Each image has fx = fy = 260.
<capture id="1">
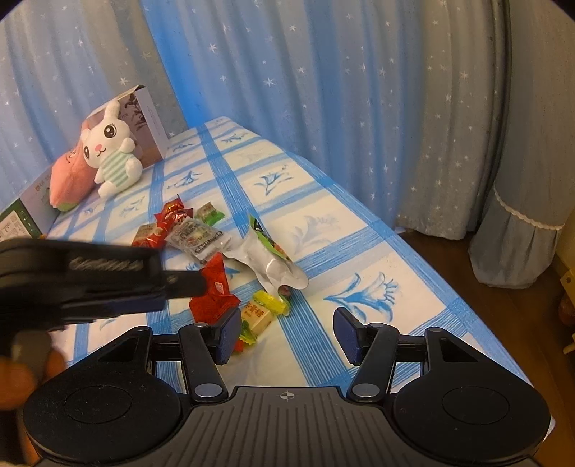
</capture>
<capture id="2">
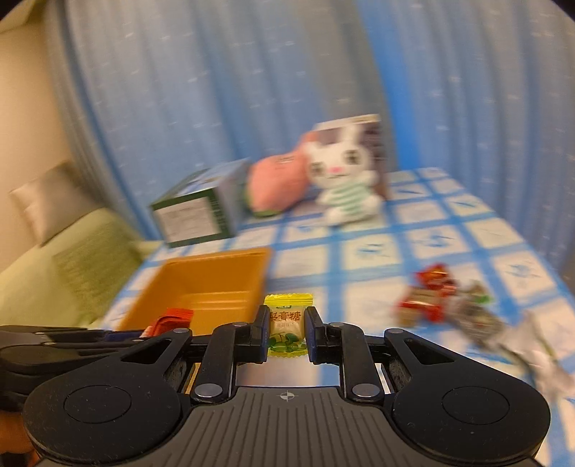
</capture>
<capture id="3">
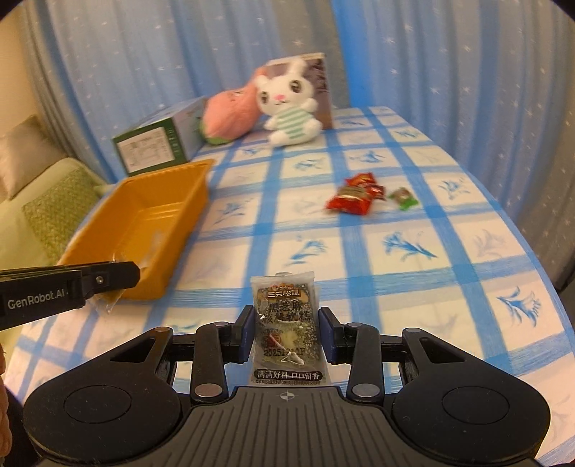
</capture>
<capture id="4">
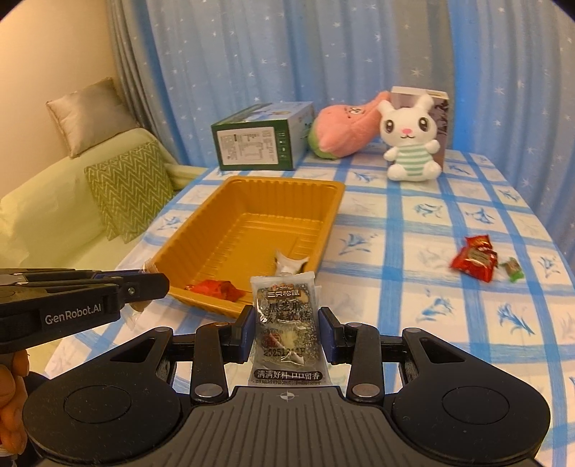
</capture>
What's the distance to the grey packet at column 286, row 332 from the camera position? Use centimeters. About 13.2 centimetres.
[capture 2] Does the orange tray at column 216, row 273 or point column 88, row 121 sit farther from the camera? The farther one is point column 88, row 121.
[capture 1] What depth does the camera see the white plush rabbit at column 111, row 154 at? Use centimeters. The depth is 42.6 centimetres.
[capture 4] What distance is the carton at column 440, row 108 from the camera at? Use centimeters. The camera is 45.5 centimetres from the carton at column 440, row 108.
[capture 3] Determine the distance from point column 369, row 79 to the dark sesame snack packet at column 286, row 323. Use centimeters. My estimate is 81.2 centimetres.
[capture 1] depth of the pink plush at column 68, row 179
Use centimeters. Around 46.1 centimetres.
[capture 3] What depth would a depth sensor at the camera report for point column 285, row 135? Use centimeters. Around 52.7 centimetres.
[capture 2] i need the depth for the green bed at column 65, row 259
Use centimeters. It's 92.2 centimetres away.
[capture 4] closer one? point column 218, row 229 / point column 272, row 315 Pretty sure it's point column 272, row 315.
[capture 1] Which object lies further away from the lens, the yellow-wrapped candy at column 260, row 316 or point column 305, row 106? Point column 305, row 106 is further.
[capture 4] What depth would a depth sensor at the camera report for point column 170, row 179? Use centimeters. Around 129.4 centimetres.
